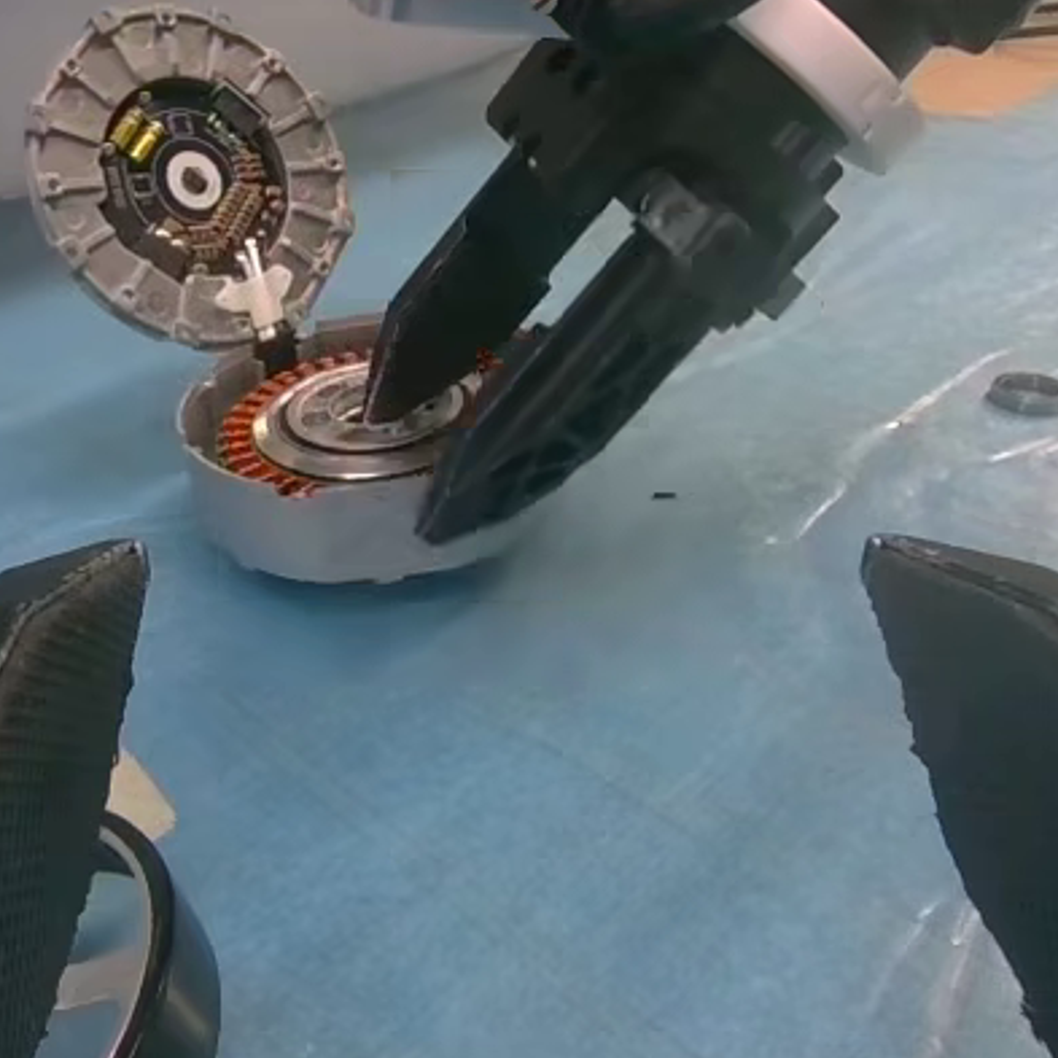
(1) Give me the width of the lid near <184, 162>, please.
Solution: The lid near <184, 162>: about 8.5 cm.
